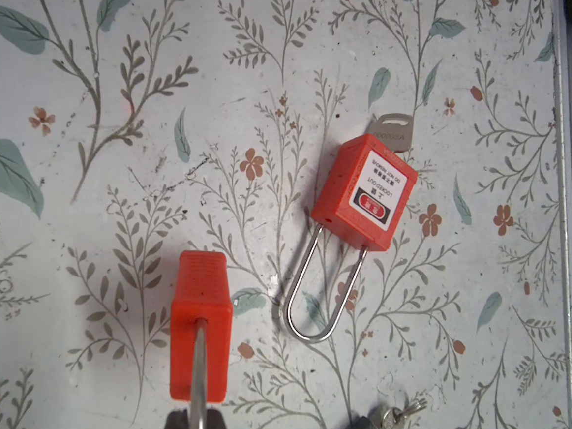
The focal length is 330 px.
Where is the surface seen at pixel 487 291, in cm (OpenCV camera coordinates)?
(12.7, 4.9, 26.1)

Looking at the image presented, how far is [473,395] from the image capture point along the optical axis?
25.0cm

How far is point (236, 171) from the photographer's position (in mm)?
173

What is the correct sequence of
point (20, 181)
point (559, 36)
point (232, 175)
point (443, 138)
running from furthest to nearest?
point (559, 36) → point (443, 138) → point (232, 175) → point (20, 181)

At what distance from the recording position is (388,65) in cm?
22.9

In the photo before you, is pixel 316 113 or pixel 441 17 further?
pixel 441 17

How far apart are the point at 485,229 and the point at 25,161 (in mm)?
277

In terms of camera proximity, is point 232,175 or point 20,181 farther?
point 232,175

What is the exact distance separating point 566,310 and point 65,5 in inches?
14.53

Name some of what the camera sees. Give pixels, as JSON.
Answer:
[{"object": "red padlock", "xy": [198, 324]}]

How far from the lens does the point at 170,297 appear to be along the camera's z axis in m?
0.150

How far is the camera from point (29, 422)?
115 mm

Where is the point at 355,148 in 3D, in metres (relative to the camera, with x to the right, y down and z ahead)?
(0.033, -0.032, 0.192)

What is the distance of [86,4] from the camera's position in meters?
0.140

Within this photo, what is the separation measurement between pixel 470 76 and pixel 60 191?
26.2cm

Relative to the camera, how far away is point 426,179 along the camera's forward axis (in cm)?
24.0

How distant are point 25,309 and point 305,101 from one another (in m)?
0.173

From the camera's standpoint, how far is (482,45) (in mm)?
271
